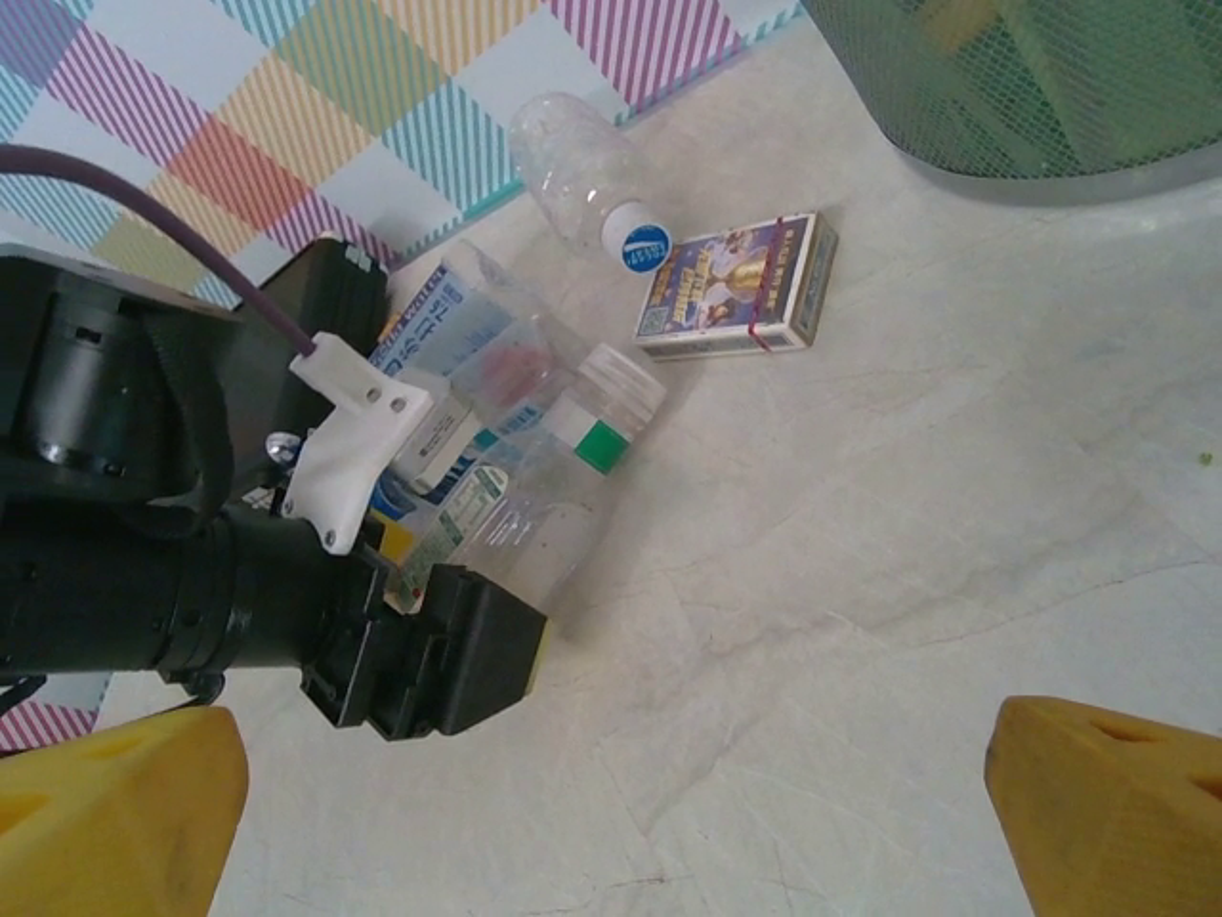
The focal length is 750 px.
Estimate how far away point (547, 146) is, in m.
0.416
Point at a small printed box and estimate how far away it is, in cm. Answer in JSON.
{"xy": [739, 291], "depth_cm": 33.5}
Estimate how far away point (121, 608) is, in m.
0.223
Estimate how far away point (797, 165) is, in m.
0.372
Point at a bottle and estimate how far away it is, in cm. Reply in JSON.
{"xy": [583, 172], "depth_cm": 38.5}
